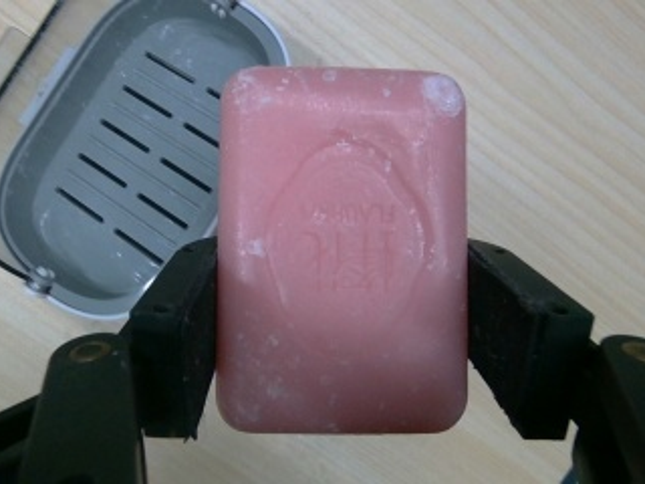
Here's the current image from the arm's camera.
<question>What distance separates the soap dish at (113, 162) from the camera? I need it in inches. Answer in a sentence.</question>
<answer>The camera's distance to the soap dish at (113, 162) comes out to 6.9 in.</answer>
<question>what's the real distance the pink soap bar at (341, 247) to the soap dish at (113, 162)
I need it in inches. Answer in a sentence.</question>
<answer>From the pink soap bar at (341, 247) to the soap dish at (113, 162) it is 5.2 in.</answer>
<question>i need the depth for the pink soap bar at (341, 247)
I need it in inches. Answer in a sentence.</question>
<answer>The distance from the camera to the pink soap bar at (341, 247) is 3.3 in.</answer>
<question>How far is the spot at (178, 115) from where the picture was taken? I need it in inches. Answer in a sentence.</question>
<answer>By my estimate, the spot at (178, 115) is 7.0 in from the camera.</answer>
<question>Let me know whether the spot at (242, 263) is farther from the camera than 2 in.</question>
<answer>Yes.</answer>
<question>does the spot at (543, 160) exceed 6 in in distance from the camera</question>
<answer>Yes.</answer>
